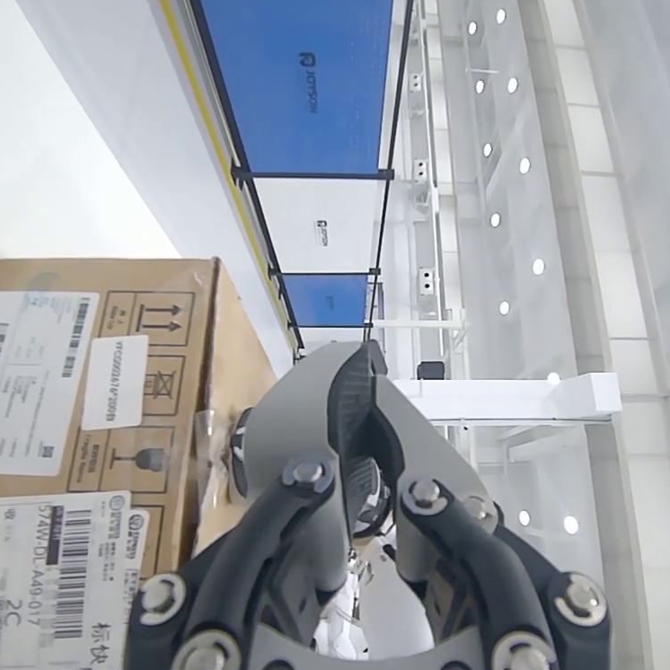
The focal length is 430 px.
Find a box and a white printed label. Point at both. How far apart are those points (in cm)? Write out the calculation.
Box: pixel (72, 401), depth ~ 20.6 cm
White printed label: pixel (116, 374), depth ~ 21.1 cm
Offset across the image ~ 2.3 cm
Depth offset = 21.1 - 20.6 = 0.5 cm
Total distance = sqrt(offset across the image**2 + depth offset**2) = sqrt(2.3**2 + 0.5**2) = 2.4 cm
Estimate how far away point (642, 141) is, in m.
5.06
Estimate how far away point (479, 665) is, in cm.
6.2
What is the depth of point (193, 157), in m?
2.35
